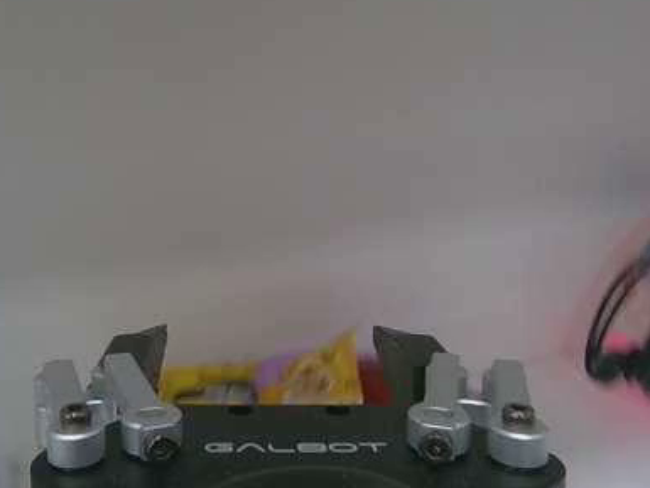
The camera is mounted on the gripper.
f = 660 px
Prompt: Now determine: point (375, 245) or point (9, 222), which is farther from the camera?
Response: Point (375, 245)

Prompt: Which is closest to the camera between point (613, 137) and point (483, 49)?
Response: Point (483, 49)

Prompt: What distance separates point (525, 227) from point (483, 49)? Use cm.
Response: 14.4 cm

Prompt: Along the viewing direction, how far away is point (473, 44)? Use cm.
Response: 44.0 cm

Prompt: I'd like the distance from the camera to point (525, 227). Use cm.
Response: 51.7 cm

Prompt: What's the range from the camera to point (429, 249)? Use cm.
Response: 49.2 cm

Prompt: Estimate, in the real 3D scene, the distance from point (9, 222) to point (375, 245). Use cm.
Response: 24.4 cm

